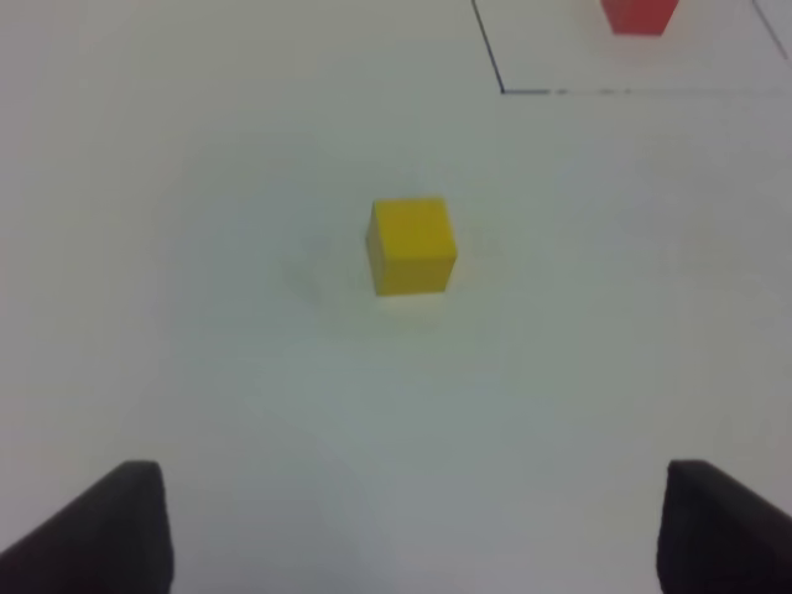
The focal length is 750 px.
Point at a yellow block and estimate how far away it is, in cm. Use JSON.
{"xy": [411, 245], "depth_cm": 38.6}
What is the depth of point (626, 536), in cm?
35.7
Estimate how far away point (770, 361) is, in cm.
42.6
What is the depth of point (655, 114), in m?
0.536
